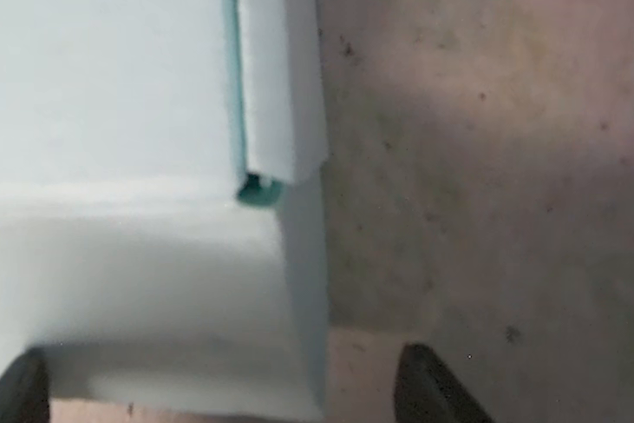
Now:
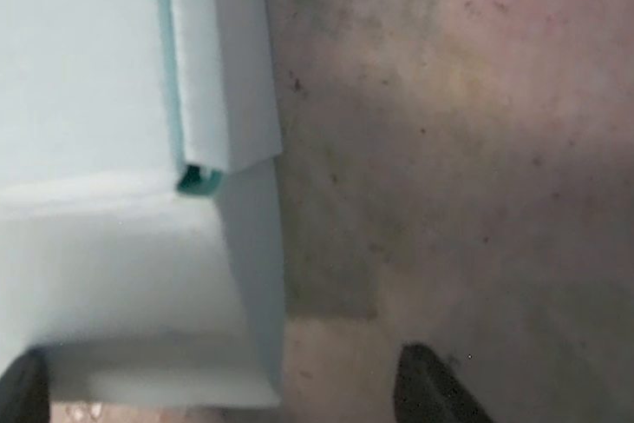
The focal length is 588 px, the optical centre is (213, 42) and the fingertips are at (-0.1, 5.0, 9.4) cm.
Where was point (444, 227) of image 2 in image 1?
[505, 195]
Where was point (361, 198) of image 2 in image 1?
[416, 166]
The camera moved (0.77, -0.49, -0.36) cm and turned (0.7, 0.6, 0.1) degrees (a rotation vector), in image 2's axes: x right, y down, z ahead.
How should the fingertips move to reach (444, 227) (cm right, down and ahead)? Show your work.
Match in image 1: (505, 195)
Lens distortion: small
With the camera's turn undone = (505, 195) rotated by (-0.7, -0.6, -0.1) degrees = (499, 201)
Disparity in x = 499 - 444 = 55 px
Pixels from centre = 499 - 213 = 286 px
Depth = (focal length * move right - pixels from centre * move ahead) / disparity = (588 * 0.77 - 286 * (-0.36)) / 55 = (452.76 - (-102.96)) / 55 = 555.72 / 55 = 10.1 cm
Right of the camera: about 3.9 cm
Down from the camera: about 2.9 cm
Offset = (right, down, depth) - fingertips = (3.9, 2.9, 10.1) - (-0.1, 5.0, 9.4) = (4.0, -2.1, 0.7) cm
Between the fingers? no
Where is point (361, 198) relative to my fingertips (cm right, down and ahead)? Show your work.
Match in image 1: (416, 166)
Lens distortion: small
With the camera's turn undone = (416, 166) rotated by (-0.7, -0.6, -0.1) degrees = (410, 173)
Disparity in x = 410 - 361 = 49 px
Pixels from centre = 410 - 213 = 197 px
Depth = (focal length * move right - pixels from centre * move ahead) / disparity = (588 * 0.77 - 197 * (-0.36)) / 49 = (452.76 - (-70.92)) / 49 = 523.68 / 49 = 10.7 cm
Right of the camera: about 2.7 cm
Down from the camera: about 2.6 cm
Offset = (right, down, depth) - fingertips = (2.7, 2.6, 10.7) - (-0.1, 5.0, 9.4) = (2.8, -2.4, 1.3) cm
Between the fingers? no
